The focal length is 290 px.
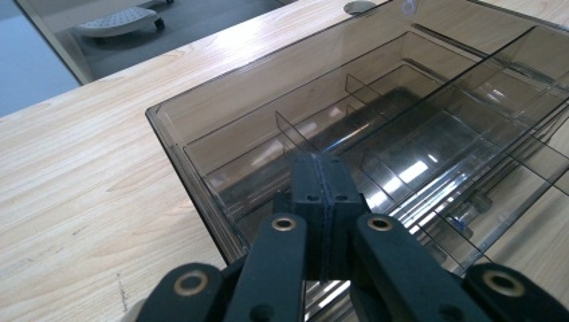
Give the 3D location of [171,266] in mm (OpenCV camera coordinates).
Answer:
(-81, 75, 208)

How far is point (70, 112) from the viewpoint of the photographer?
324 mm

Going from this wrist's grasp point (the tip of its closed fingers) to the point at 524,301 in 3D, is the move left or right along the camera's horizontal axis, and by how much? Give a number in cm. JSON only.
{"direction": "right", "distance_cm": 3.2}

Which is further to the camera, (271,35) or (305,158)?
(271,35)

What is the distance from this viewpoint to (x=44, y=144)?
0.968 feet

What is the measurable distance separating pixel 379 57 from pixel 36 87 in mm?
1294

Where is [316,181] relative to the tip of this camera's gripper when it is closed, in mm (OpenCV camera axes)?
(0, -1, -22)

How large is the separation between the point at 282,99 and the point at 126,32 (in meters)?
1.64

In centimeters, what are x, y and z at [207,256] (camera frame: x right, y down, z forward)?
(-5.6, 6.9, 21.0)

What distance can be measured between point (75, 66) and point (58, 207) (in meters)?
1.13

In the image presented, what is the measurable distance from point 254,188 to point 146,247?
0.301ft

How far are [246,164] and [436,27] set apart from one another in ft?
0.62

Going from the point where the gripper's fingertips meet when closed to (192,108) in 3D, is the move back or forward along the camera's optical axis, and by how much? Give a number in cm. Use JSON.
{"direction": "forward", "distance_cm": 5.9}

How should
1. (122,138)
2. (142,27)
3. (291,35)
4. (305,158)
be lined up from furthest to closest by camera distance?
(142,27) > (291,35) > (122,138) > (305,158)

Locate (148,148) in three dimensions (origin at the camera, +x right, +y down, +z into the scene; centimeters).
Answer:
(-13.2, -1.2, 28.1)

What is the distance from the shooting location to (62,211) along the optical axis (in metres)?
0.24

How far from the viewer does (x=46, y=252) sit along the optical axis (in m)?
0.22

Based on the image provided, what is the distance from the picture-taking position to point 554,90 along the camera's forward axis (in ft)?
0.61

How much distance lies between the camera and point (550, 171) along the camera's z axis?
231 millimetres

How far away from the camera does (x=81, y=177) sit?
10.41 inches

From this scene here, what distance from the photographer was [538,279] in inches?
7.24

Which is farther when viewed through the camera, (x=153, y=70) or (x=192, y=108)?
(x=153, y=70)

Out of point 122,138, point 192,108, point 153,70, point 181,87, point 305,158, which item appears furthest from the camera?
point 153,70

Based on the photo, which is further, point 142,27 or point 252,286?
point 142,27

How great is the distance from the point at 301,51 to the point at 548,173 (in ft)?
0.71

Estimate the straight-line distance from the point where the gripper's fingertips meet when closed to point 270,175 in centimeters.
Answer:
13.2

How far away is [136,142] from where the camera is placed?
0.29 m
